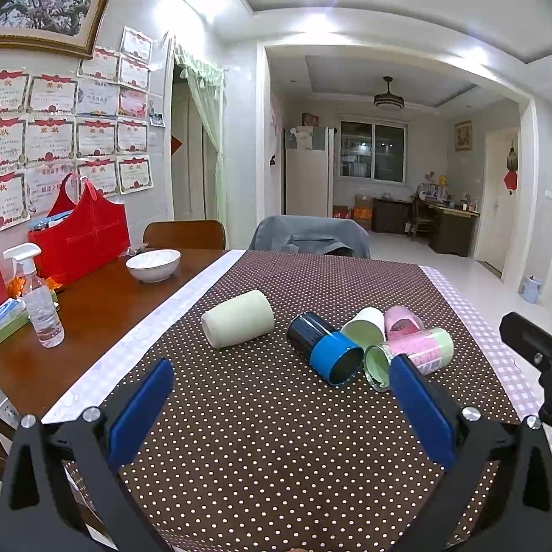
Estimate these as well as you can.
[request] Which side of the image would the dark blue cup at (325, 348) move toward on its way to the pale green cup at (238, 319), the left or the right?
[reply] Left.
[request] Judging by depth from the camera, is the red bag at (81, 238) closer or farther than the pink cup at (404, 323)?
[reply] Farther.
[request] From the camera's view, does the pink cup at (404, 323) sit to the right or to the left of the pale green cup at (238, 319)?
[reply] Right.
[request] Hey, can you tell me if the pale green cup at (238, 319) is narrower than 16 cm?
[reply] Yes.
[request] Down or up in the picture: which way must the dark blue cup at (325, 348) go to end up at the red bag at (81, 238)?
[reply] Up.
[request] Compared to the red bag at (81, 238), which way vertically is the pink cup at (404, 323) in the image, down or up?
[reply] Down.
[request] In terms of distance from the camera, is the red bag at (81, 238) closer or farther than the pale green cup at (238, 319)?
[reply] Farther.
